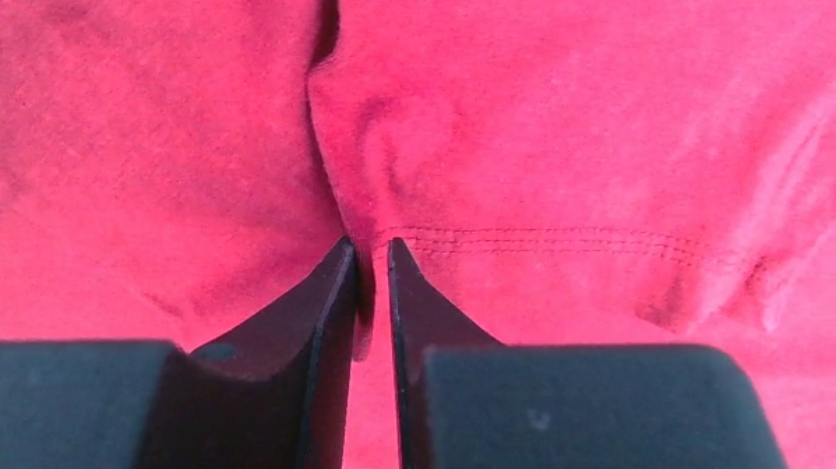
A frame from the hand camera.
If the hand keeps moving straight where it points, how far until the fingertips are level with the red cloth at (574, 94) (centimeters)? ~3.9 centimeters
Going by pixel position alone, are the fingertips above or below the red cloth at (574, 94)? Below
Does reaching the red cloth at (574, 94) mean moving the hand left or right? Right
